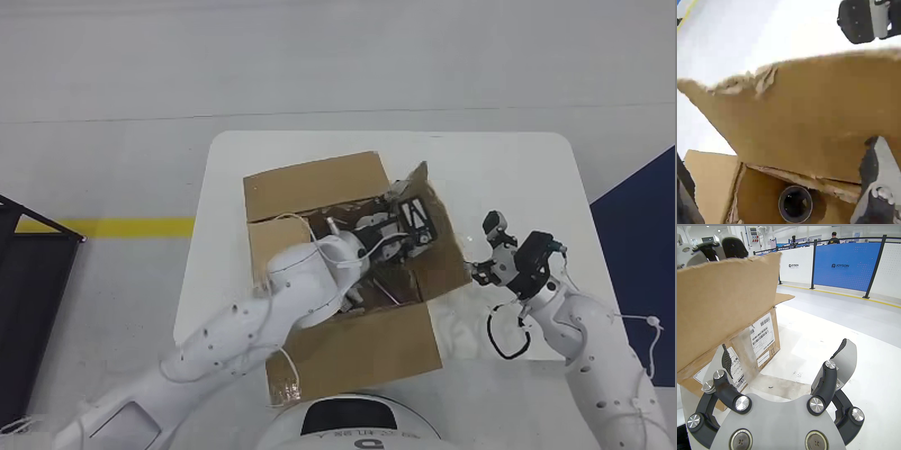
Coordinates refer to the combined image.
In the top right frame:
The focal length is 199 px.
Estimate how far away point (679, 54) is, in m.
2.264
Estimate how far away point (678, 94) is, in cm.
194.1
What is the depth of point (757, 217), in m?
0.269
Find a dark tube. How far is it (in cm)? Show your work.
Position in the image: (795, 203)
Edges: (778, 200), (813, 209)
Span in pixels = √((813 − 778)² + (209 − 200)²) = 36 px
Real span ≈ 5.2 cm
Distance from the camera = focal length × real span ÷ span in pixels = 199 × 5.2 ÷ 36 = 28.7 cm
